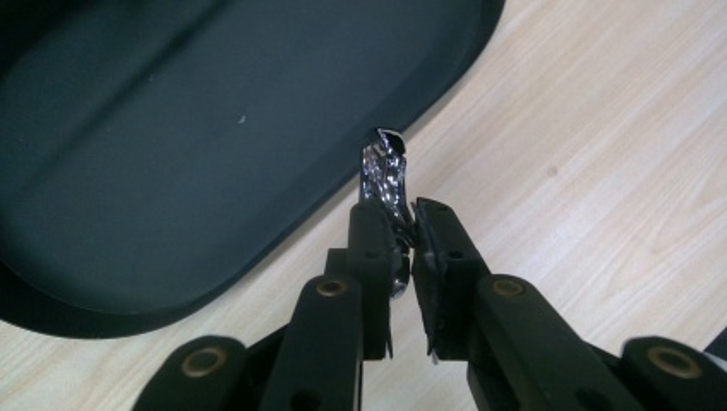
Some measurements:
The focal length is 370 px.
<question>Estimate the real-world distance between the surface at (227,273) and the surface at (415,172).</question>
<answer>11 centimetres.</answer>
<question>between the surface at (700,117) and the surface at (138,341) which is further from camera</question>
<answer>The surface at (700,117).</answer>
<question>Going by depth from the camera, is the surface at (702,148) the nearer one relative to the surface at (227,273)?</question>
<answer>No.</answer>
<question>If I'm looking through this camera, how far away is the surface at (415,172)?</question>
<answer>20 centimetres.</answer>
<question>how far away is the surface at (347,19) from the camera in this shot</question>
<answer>19 centimetres.</answer>
